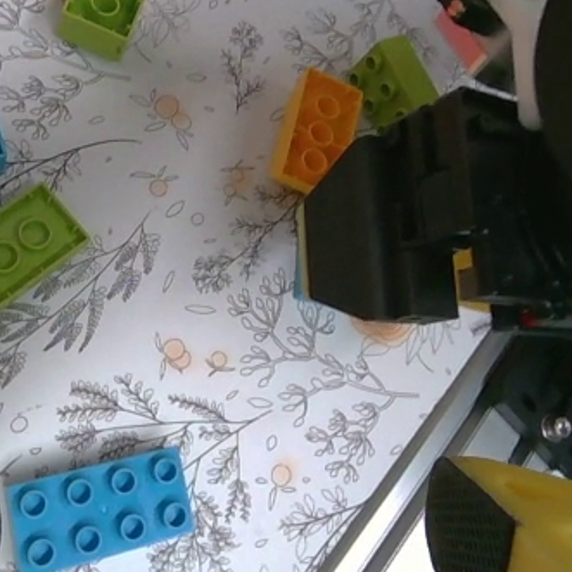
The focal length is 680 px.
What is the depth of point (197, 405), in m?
0.281
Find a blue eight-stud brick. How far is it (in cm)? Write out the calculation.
Position in the image: (97, 508)
Endpoints: (86, 467), (108, 556)
Span in the image = √((108 − 86)² + (556 − 467)²) = 92 px
Physical span ≈ 3.1 cm
Distance from the camera = focal length × physical span / span in the image = 680 × 3.1 / 92 = 22.9 cm
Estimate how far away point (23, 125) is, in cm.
29.5
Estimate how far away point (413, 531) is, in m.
0.294
